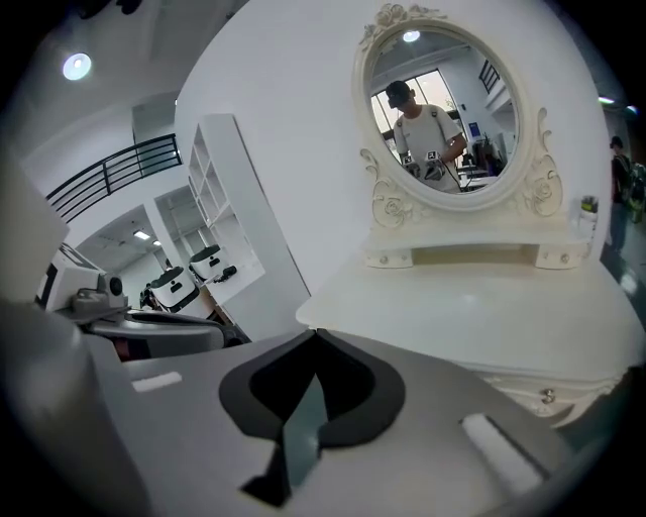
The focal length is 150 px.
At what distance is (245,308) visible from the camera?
0.879m

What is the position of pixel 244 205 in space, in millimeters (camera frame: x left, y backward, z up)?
(489, -890, 321)

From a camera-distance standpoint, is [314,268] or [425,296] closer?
[425,296]

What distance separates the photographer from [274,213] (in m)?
1.038

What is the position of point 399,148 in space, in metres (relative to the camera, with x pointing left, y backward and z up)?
(-0.252, -0.403, 0.345)

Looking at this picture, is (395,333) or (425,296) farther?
(425,296)

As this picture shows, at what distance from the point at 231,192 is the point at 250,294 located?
653 millimetres

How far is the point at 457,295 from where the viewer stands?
0.963 feet

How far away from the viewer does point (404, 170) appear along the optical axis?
0.414m

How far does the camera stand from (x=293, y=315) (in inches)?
44.82

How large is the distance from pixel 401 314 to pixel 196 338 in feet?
1.250

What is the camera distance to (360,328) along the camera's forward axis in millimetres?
341

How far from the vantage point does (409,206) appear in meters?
0.464

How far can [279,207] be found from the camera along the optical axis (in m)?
0.964

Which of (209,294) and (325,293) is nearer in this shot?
(325,293)

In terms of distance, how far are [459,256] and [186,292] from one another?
2.616m

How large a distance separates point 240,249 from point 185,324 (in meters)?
1.605

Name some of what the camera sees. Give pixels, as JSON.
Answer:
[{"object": "small knob", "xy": [548, 397]}]
